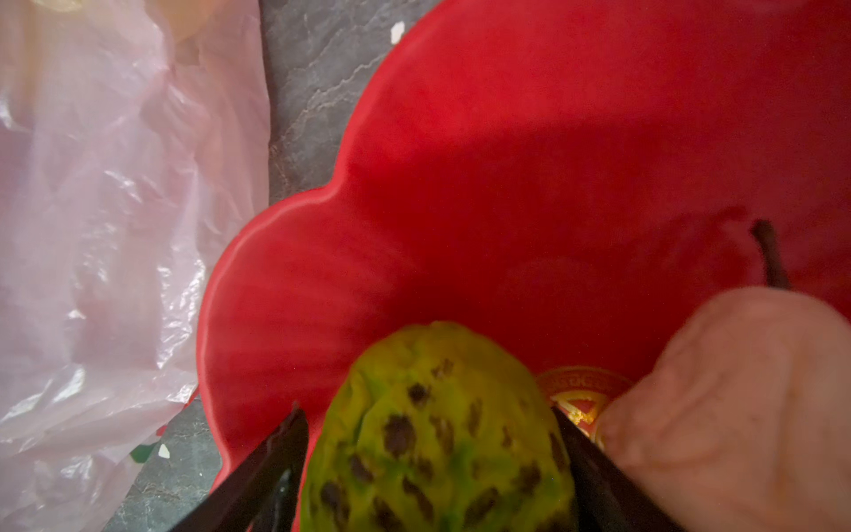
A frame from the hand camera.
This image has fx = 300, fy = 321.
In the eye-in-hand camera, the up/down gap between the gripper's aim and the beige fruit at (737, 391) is 3.2 centimetres up.
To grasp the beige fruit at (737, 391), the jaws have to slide right.
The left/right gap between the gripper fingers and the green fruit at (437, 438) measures 0.3 centimetres to the right.
